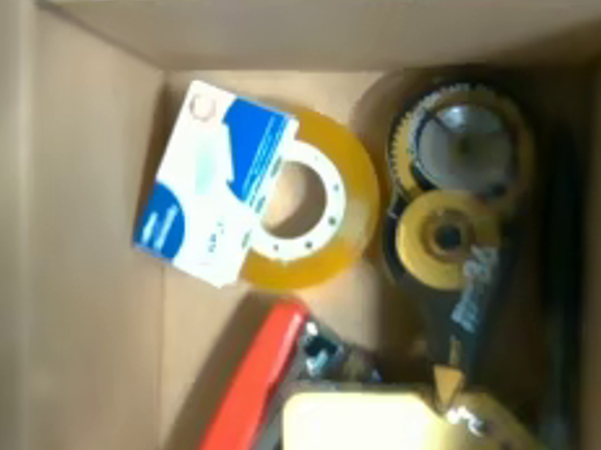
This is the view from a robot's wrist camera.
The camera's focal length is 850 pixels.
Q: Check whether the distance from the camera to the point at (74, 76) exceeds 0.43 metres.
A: Nope
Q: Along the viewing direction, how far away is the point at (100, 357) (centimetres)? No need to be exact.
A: 23 centimetres
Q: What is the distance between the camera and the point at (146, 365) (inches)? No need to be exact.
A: 10 inches
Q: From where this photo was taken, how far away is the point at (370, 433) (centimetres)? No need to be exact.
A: 24 centimetres
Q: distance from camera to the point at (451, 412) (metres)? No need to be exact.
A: 0.24 metres
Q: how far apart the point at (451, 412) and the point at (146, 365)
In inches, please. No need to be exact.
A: 4 inches
